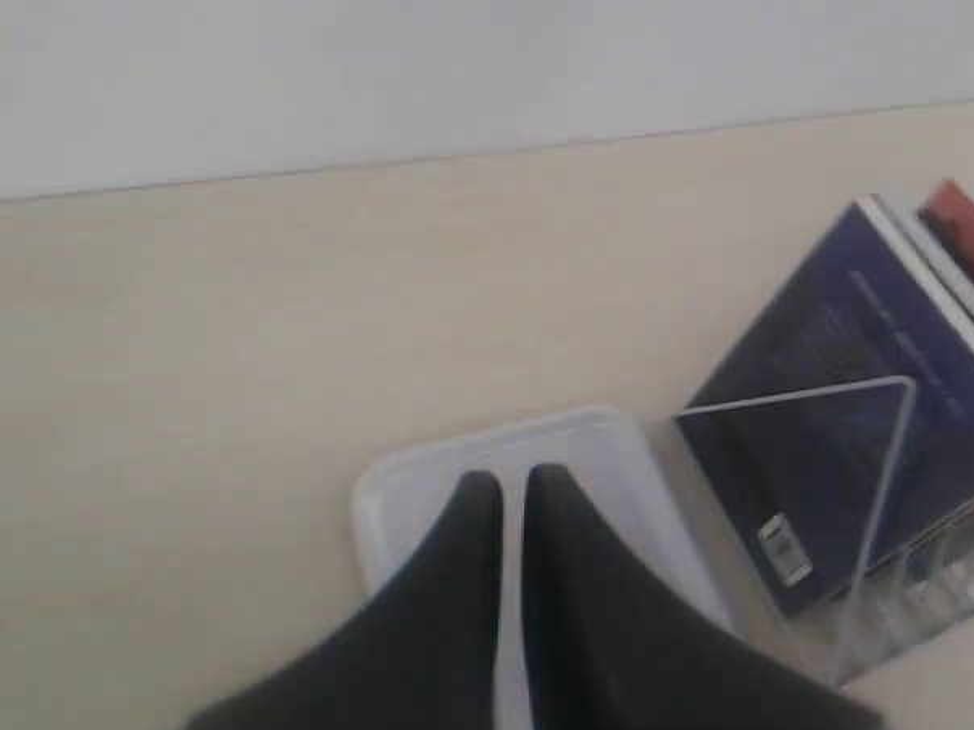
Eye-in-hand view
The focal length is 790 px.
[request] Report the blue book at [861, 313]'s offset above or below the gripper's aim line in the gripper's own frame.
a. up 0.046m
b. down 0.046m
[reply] b
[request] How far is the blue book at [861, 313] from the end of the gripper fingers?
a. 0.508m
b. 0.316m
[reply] b
